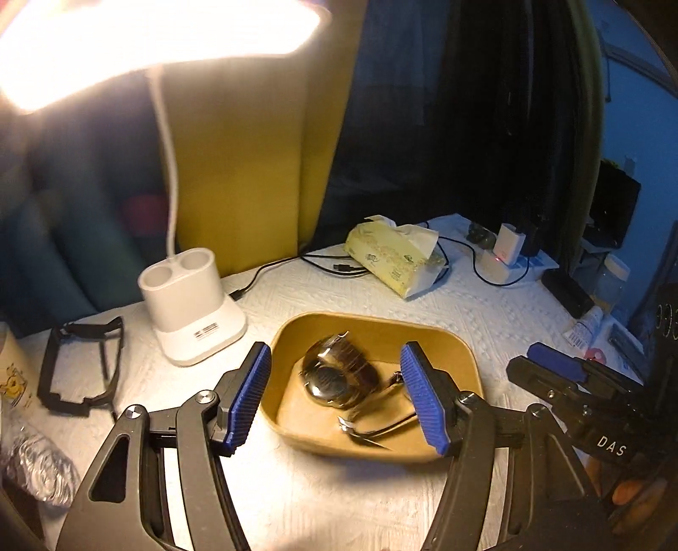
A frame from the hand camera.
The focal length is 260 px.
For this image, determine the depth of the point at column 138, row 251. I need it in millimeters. Looks like 255 mm.
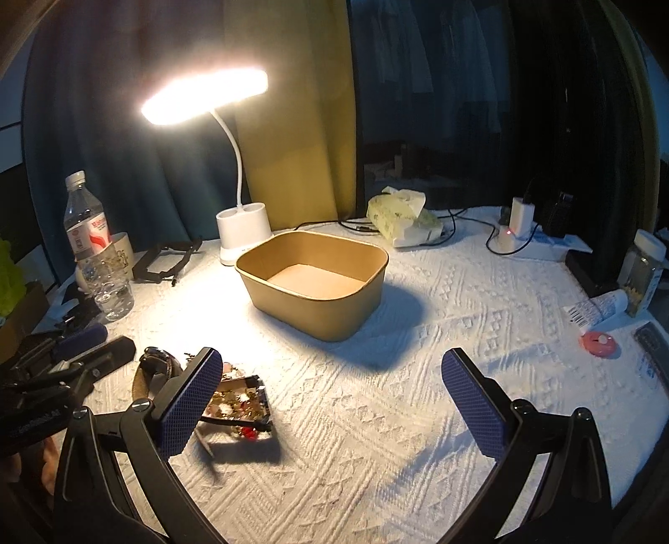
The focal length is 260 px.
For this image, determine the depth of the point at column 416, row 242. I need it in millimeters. Looks like 375 mm.
